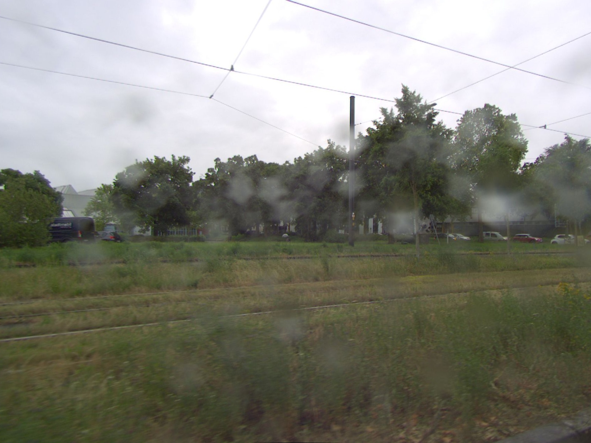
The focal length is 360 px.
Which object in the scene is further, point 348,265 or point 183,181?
point 183,181

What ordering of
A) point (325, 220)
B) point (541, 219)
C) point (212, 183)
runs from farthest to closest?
point (541, 219) → point (325, 220) → point (212, 183)

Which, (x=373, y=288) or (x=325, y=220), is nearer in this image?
(x=373, y=288)

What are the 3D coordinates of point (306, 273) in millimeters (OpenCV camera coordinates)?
(345, 1613, 11715)

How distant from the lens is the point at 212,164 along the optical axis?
132ft

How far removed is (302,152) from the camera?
4118cm

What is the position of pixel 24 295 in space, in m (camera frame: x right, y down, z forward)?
(-6.17, 1.62, 8.34)

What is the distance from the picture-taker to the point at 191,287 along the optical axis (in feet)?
30.1

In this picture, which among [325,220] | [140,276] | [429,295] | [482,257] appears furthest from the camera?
[325,220]

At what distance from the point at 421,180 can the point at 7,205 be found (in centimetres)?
2157

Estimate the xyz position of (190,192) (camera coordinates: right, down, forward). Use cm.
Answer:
(-1220, -326, 4230)

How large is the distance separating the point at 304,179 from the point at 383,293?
29.9m

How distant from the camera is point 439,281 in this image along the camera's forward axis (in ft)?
32.6

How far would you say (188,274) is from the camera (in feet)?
34.5

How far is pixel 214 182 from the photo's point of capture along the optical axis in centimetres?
3905

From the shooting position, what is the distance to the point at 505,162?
18162 mm

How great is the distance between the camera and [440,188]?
121 feet

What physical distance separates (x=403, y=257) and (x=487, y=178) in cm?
685

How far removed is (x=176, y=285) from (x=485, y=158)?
51.0ft

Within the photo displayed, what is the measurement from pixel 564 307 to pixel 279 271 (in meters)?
7.75

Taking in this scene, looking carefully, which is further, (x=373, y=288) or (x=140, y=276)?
(x=140, y=276)

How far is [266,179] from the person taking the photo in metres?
72.9

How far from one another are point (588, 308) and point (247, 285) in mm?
7009
